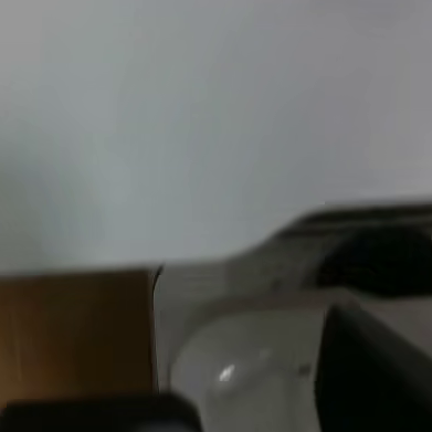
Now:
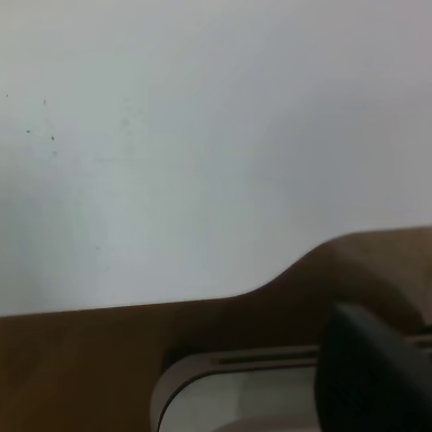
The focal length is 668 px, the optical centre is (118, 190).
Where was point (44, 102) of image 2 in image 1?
[41, 89]
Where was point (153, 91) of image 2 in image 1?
[146, 78]
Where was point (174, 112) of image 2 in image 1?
[165, 98]
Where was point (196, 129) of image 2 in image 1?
[186, 115]
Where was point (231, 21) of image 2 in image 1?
[226, 8]
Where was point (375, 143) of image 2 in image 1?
[355, 128]
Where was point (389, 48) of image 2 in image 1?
[380, 35]
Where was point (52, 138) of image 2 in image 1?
[49, 124]
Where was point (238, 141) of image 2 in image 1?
[225, 127]
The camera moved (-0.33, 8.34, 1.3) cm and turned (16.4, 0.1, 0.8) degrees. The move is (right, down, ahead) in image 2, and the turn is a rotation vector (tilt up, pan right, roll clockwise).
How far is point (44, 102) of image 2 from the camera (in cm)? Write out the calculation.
In image 1: (41, 89)
Lens distortion: small
Corrected for the turn = (41, 89) rotated by (-16.4, -0.1, -0.8) degrees = (40, 283)
Disparity in y = 283 − 102 = 181 px
Pixels from centre = 283 − 190 = 93 px
Depth = (focal length × move down − pixels from centre × move ahead) / disparity = (668 × 8.34 − 93 × 1.3) / 181 = (5571.12 − 120.9) / 181 = 5450.22 / 181 = 30.1 cm
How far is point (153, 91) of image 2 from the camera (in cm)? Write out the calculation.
In image 1: (146, 78)
Lens distortion: small
Corrected for the turn = (146, 78) rotated by (-16.4, -0.1, -0.8) degrees = (144, 270)
Disparity in y = 270 − 91 = 179 px
Pixels from centre = 270 − 190 = 80 px
Depth = (focal length × move down − pixels from centre × move ahead) / disparity = (668 × 8.34 − 80 × 1.3) / 179 = (5571.12 − 104) / 179 = 5467.12 / 179 = 30.5 cm
